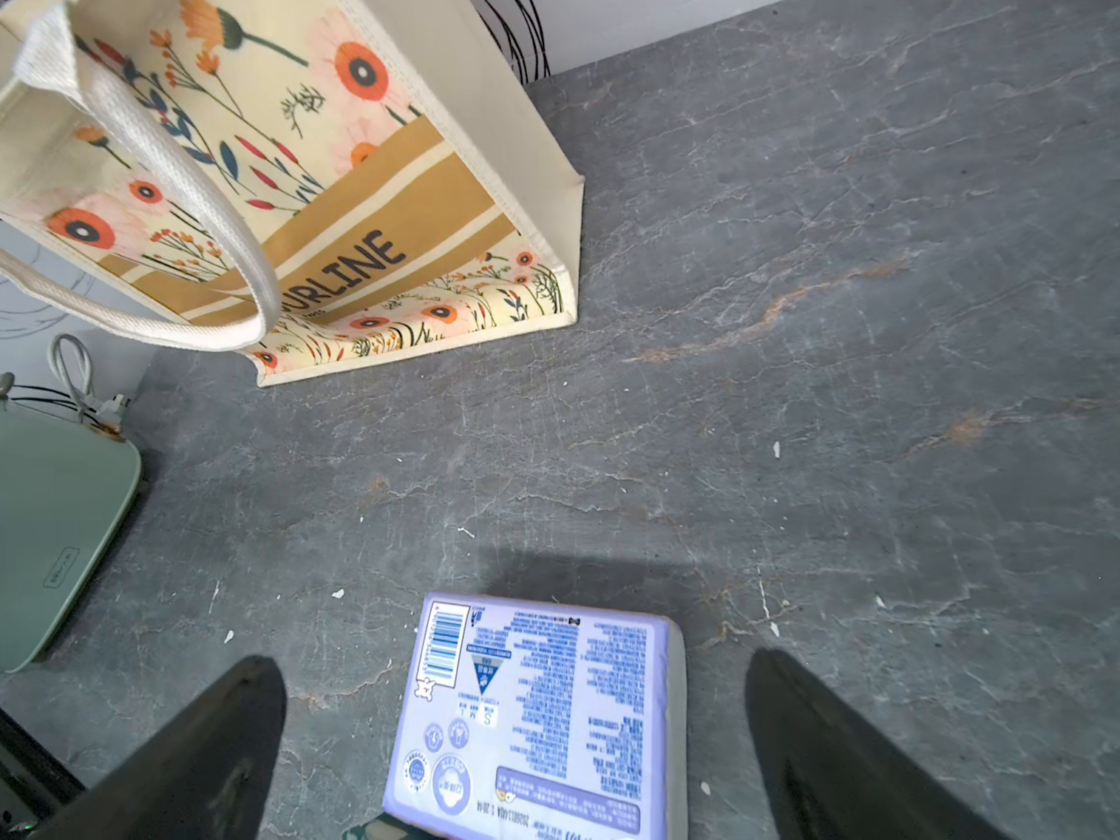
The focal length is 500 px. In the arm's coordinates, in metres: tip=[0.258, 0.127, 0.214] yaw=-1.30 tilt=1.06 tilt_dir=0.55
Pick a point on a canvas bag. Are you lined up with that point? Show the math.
Canvas bag: pixel (259, 129)
Where the gripper would land if it went straight down: (674, 696)
Error right in the image ≈ -0.135 m
Error up in the image ≈ 0.227 m
Image right, in the arm's axes = (cos(yaw), sin(yaw)) = (cos(-1.30), sin(-1.30)) = (0.267, -0.964)
Image up, in the arm's axes = (-sin(yaw), cos(yaw)) = (0.964, 0.267)
Move = error right × image right + error up × image up = -0.135 × (0.267, -0.964) + 0.227 × (0.964, 0.267) = (0.183, 0.191) m
Target = tip + move = (0.258, 0.127) + (0.183, 0.191) = (0.441, 0.318) m
Length of the move = √(0.183² + 0.191²) = 0.265 m
Lined up (within 0.02 m)? 0.265 ≥ 0.02, so no
